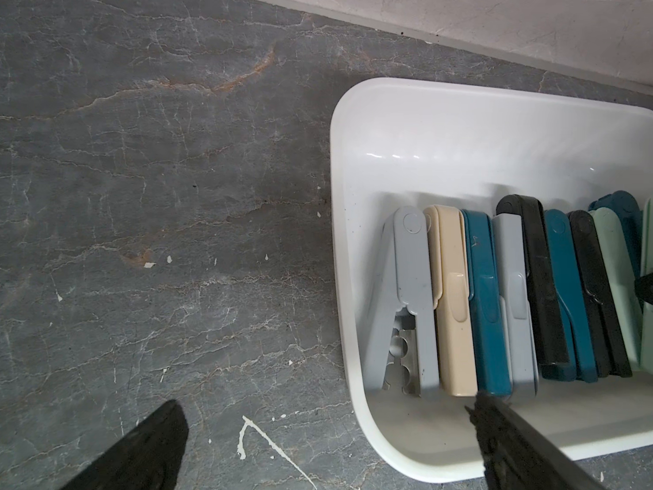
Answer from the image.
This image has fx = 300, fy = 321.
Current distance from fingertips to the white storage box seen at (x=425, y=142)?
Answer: approx 252 millimetres
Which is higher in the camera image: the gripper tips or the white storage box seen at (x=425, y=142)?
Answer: the white storage box seen at (x=425, y=142)
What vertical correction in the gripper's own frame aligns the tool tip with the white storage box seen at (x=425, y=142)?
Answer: 49 millimetres up
